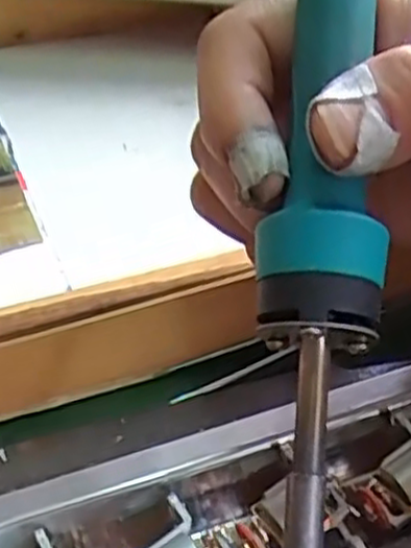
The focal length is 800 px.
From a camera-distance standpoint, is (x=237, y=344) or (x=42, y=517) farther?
(x=237, y=344)

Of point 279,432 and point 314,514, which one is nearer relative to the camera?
point 314,514

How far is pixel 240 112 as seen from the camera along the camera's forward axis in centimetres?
17.5

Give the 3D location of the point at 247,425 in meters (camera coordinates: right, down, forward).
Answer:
(0.013, 0.046, 0.237)

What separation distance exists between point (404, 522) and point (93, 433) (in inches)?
3.94

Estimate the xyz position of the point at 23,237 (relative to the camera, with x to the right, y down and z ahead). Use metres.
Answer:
(-0.074, -0.014, 0.336)

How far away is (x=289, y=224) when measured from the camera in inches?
6.40

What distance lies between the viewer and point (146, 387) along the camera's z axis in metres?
0.275

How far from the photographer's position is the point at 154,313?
0.261m

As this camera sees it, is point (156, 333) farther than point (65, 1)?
No

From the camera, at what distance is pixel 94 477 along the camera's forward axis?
22.6cm

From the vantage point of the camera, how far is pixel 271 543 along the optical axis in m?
0.214

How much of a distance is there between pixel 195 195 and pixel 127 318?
63 millimetres

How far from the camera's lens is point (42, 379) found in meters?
0.261

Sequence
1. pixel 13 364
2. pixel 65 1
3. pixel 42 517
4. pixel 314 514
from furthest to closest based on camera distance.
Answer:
pixel 65 1
pixel 13 364
pixel 42 517
pixel 314 514

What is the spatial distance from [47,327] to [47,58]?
29.2 centimetres

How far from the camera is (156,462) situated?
9.01 inches

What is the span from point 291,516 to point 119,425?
0.110 metres

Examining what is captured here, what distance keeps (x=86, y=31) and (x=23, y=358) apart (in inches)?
12.31

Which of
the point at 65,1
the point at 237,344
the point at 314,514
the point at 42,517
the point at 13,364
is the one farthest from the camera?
the point at 65,1

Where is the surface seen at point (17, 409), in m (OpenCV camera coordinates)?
(-0.062, 0.045, 0.265)

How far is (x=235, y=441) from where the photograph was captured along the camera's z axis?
0.766ft

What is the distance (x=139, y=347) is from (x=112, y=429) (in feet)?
0.097
